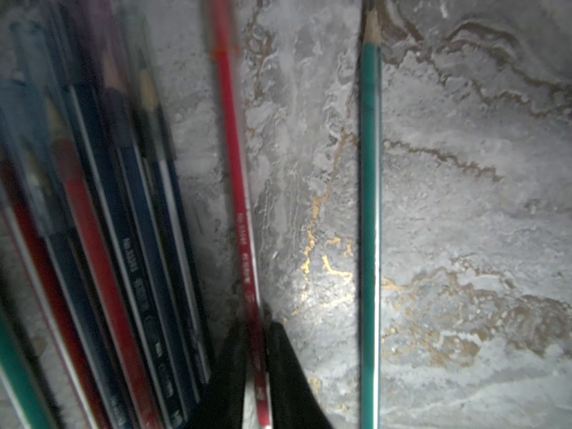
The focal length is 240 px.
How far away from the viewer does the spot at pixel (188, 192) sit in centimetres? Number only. 8.5
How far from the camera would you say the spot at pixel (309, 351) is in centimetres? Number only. 10.4
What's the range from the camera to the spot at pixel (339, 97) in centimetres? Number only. 9.3
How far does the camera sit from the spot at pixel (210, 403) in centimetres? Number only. 6.0
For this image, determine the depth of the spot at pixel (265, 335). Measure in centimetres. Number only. 9.8
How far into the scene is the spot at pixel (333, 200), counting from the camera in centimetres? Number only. 9.8
